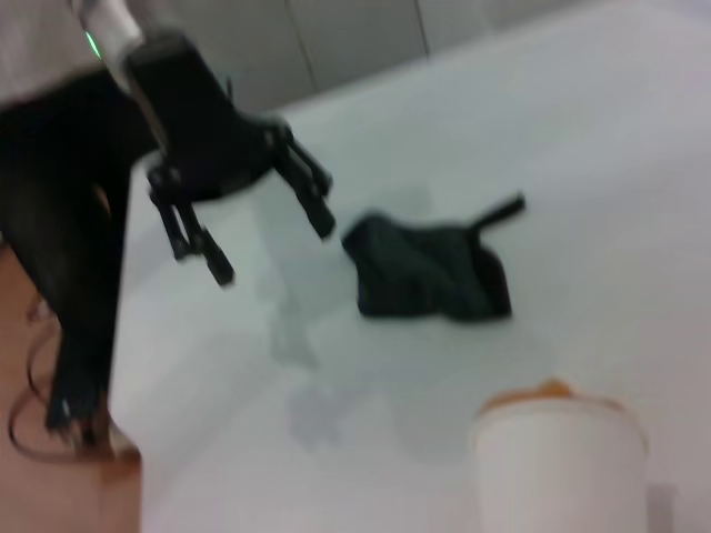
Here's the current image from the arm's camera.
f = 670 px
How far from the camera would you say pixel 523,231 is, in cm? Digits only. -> 46.5
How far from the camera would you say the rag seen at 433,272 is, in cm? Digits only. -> 41.0
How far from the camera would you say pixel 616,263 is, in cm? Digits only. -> 41.8
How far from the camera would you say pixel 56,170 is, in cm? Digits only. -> 107.5
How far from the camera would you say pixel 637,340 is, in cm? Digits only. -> 36.8
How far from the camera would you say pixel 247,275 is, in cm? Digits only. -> 51.0
